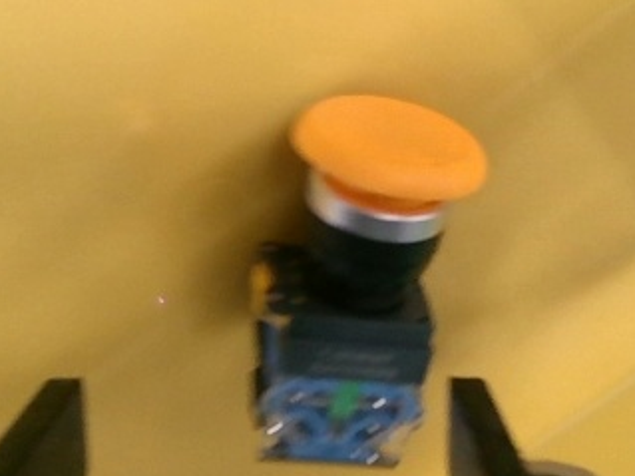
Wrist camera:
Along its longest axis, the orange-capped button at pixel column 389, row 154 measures 0.039 m.
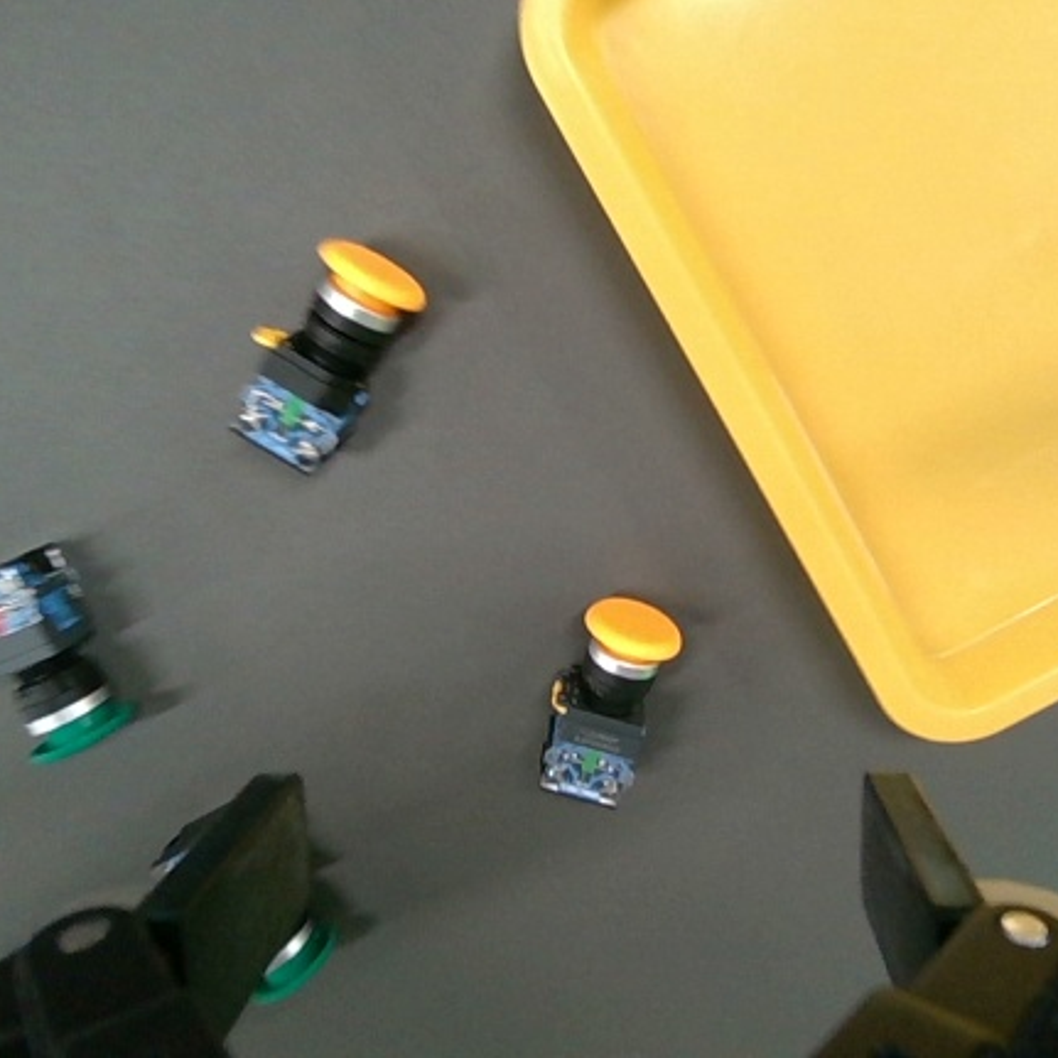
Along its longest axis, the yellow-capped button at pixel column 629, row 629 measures 0.040 m.
